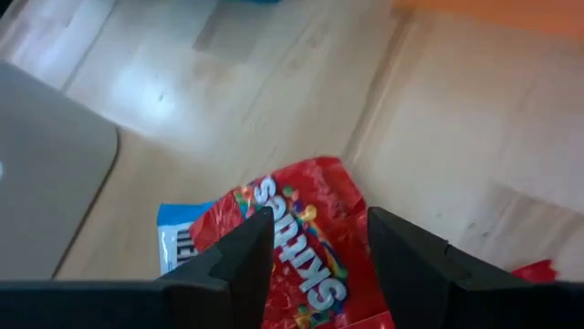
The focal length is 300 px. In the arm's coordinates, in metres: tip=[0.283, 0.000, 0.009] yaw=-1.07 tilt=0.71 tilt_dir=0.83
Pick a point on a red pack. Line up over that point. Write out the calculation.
Red pack: pixel (301, 242)
Spot straight below the gripper: (326, 222)
Offset right in the picture ~ -0.010 m
Offset up in the picture ~ -0.008 m
Picture right, in the arm's axes = (cos(yaw), sin(yaw)) = (cos(-1.07), sin(-1.07)) = (0.480, -0.877)
Picture up, in the arm's axes = (-sin(yaw), cos(yaw)) = (0.877, 0.480)
Move = offset right * picture right + offset up * picture up = -0.010 * (0.480, -0.877) + (-0.008) * (0.877, 0.480) = (-0.012, 0.005) m
Target = tip + move = (0.283, 0.000) + (-0.012, 0.005) = (0.271, 0.005) m
Length of the move = sqrt((-0.012)**2 + 0.005**2) = 0.013 m
Already lined up (within 0.02 m)? 0.013 < 0.02, so yes
